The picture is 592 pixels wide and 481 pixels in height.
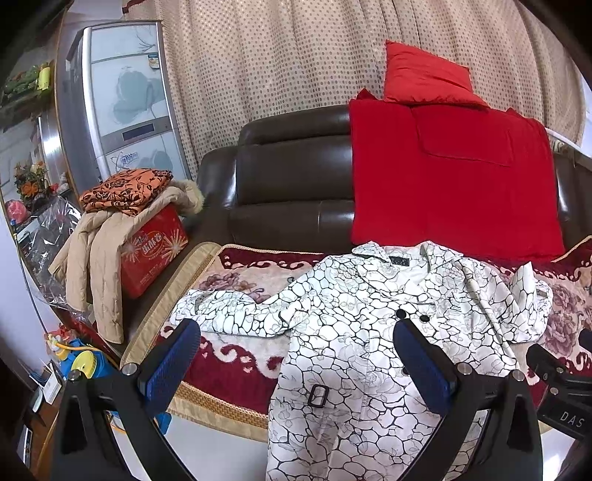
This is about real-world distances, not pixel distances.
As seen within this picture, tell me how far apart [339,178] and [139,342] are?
77.3 centimetres

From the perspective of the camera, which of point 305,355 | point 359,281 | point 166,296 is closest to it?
point 305,355

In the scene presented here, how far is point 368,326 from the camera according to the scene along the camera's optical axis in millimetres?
397

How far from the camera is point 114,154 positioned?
67.9 cm

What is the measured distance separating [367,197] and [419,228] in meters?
0.19

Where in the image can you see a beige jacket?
(96,252)

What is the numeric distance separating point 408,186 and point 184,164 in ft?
3.56

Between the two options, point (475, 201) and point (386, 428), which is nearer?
point (386, 428)

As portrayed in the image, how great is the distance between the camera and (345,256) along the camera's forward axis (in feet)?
1.80

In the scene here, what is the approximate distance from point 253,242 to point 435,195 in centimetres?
64.1

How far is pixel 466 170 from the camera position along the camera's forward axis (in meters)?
0.55

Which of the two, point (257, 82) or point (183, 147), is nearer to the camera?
point (257, 82)

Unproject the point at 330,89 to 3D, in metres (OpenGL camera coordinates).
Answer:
(0.153, 0.705, -0.782)

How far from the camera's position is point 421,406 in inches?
9.86

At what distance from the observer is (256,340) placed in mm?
438

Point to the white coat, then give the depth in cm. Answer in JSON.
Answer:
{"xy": [370, 333], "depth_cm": 38.3}

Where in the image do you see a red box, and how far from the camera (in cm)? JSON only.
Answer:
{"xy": [155, 252], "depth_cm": 59.7}

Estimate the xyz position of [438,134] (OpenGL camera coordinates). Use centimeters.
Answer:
(47.7, 40.0, -57.2)

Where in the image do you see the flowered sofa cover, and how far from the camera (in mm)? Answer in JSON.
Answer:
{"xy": [237, 281], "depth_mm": 636}

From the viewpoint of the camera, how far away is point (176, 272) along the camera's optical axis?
648 millimetres

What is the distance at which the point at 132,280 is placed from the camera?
1.707 ft
